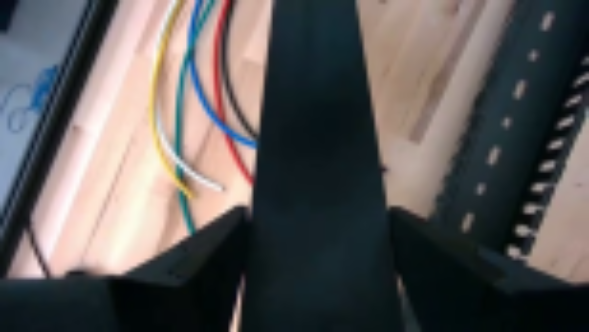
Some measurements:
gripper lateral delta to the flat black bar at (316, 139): left 0.1 inches
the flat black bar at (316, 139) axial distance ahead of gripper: 0.5 inches
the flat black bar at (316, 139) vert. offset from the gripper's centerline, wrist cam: up 1.1 inches
